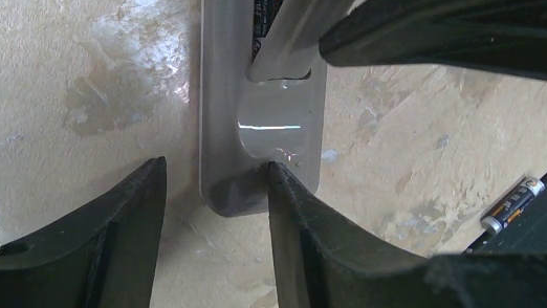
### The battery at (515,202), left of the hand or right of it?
Right

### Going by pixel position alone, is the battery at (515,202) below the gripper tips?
Yes

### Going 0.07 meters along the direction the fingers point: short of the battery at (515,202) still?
No

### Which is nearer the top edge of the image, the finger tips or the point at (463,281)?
The finger tips

